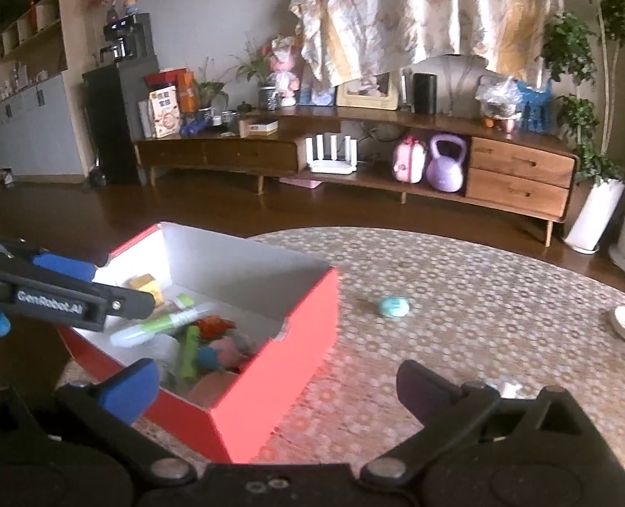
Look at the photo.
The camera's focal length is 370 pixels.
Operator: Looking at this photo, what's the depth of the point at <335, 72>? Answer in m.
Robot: roughly 1.724 metres
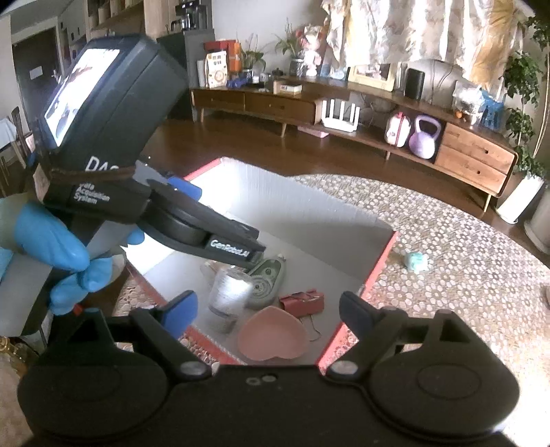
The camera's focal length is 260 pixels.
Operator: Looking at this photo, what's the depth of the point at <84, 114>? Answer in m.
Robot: roughly 0.066 metres
